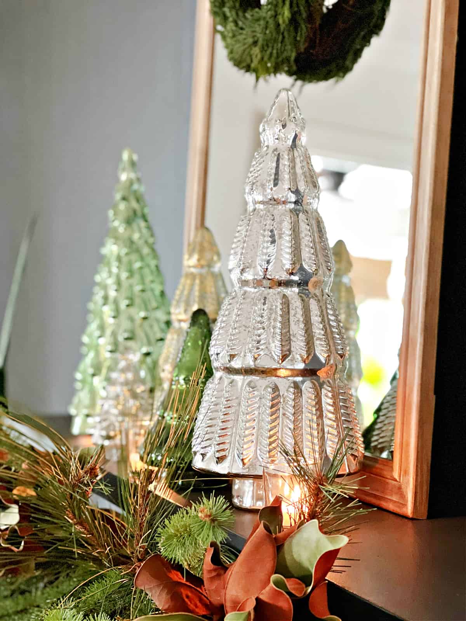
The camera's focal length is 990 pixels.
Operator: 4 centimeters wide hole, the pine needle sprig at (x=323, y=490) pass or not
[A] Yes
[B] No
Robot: B
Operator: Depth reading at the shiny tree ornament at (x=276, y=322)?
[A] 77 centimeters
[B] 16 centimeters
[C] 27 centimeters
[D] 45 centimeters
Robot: A
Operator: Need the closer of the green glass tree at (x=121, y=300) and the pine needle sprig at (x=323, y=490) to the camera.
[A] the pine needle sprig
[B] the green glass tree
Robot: A
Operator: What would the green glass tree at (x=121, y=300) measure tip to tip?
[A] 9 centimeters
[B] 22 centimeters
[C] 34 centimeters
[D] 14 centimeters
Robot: C
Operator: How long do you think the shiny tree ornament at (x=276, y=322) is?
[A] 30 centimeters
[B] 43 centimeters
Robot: A
